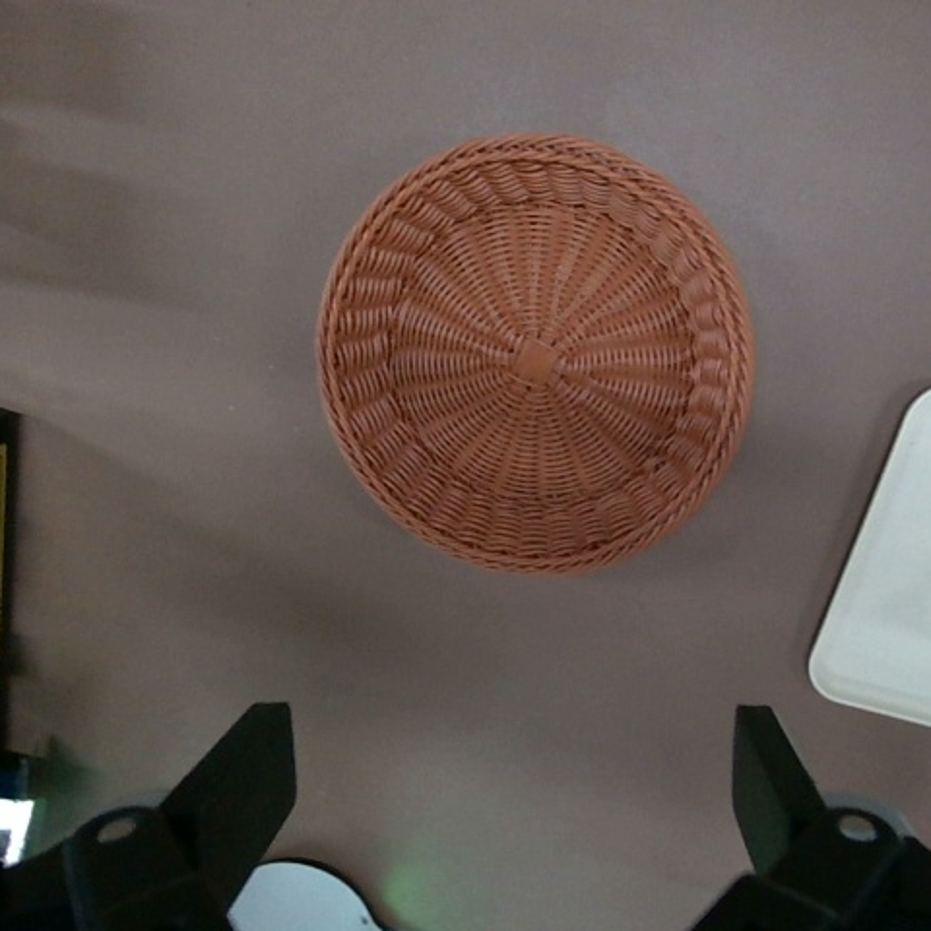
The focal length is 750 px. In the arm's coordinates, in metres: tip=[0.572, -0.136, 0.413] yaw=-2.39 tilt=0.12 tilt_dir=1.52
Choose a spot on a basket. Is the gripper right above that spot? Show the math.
Basket: at (534, 340)
Where the gripper would land: (603, 410)
Gap right in the image: about -0.050 m
Gap up in the image: about 0.051 m
Image right, in the arm's axes = (cos(yaw), sin(yaw)) = (cos(-2.39), sin(-2.39)) = (-0.731, -0.683)
Image up, in the arm's axes = (-sin(yaw), cos(yaw)) = (0.683, -0.731)
Move = gap right * image right + gap up * image up = -0.050 * (-0.731, -0.683) + 0.051 * (0.683, -0.731) = (0.071, -0.003) m
Target = tip + move = (0.572, -0.136) + (0.071, -0.003) = (0.643, -0.139) m
Distance to move = sqrt(0.071^2 + (-0.003)^2) = 0.071 m
Lined up (within 0.02 m)? 0.071 >= 0.02, so no
